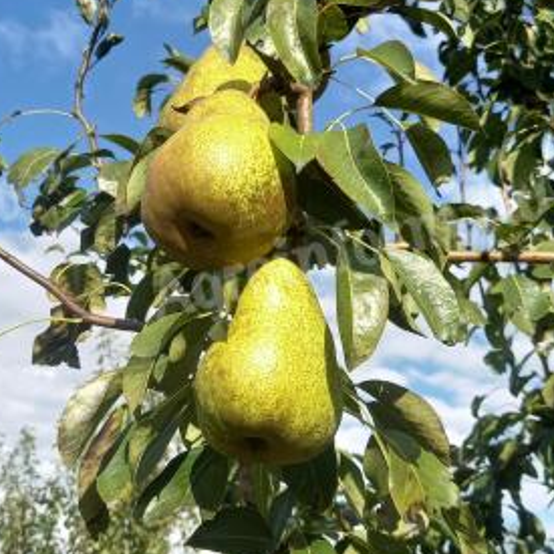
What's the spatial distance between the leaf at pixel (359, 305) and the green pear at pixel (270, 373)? 2.1 inches
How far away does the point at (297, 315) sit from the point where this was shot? 25.2 inches
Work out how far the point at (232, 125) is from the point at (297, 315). 3.8 inches
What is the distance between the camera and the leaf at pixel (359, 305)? 23.7 inches
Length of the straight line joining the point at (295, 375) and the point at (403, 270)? 2.9 inches
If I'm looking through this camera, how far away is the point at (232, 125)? 24.8 inches
